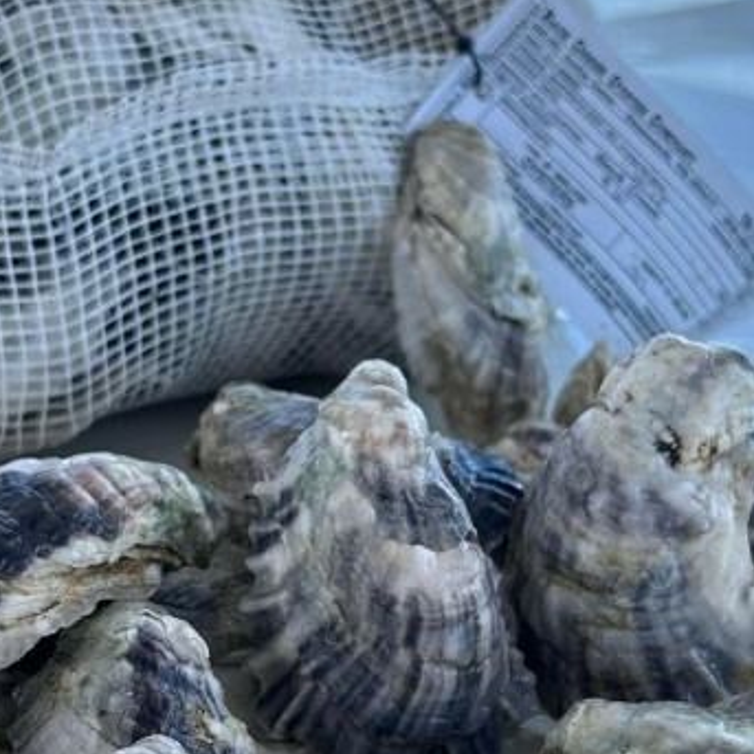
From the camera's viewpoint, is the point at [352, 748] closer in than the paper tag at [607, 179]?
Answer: Yes.
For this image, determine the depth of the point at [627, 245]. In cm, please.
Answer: The distance from the camera to the point at [627, 245] is 51.0 cm.
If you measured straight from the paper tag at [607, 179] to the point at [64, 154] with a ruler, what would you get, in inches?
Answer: The point at [64, 154] lies at a distance from the paper tag at [607, 179] of about 4.9 in.
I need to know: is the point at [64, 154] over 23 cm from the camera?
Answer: Yes.
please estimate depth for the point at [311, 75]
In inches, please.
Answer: The camera is separated from the point at [311, 75] by 19.6 in.
